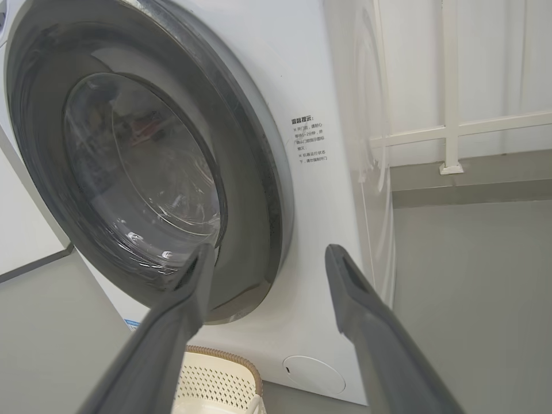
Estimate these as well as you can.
Of the surface at (418, 168) and the surface at (142, 283), which lies nearer to the camera? Tell me briefly.
Looks like the surface at (142, 283).
Which of these is closer to the viewer: the surface at (470, 245) or the surface at (340, 147)? Answer in a sentence.
That would be the surface at (340, 147).
How far does the camera sit from the surface at (343, 111) (centimetres)? No need to be exact. Answer in a sentence.
That's 26 cm.
is the surface at (138, 165) further away than 100 cm from cam
(yes/no)
no
How far does the surface at (68, 301) lie from the point of view of this shot (centimetres)? No need to be exact. Tell me briefly.
Estimated at 98 cm.
